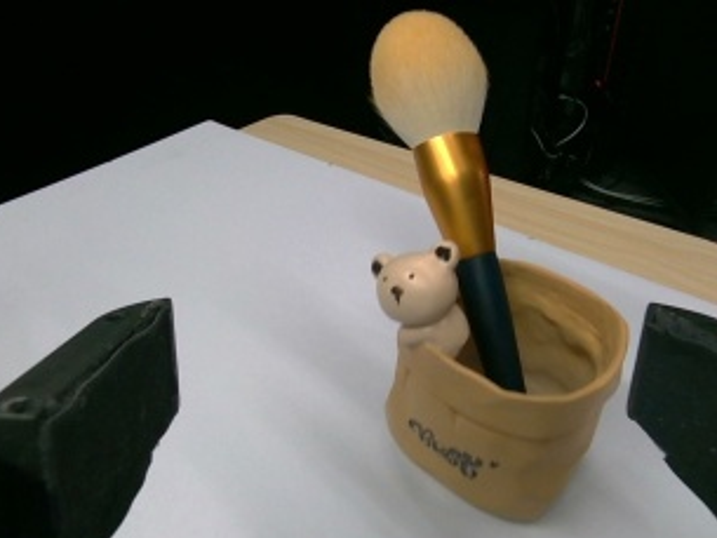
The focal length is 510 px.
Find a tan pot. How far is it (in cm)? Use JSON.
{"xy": [499, 440], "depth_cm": 17.0}
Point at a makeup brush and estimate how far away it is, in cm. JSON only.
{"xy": [426, 64], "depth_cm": 18.4}
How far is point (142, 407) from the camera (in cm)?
7.5
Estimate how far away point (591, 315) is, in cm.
19.0
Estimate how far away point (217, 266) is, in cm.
35.8
